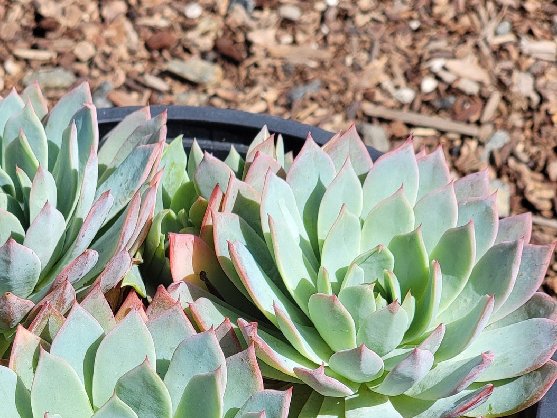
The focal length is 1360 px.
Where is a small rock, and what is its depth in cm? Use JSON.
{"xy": [196, 70], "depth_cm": 80.9}
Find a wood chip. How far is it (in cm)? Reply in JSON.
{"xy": [419, 119], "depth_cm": 78.2}
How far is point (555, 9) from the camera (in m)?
0.83
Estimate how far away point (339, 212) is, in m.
0.45
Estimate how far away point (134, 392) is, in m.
0.40
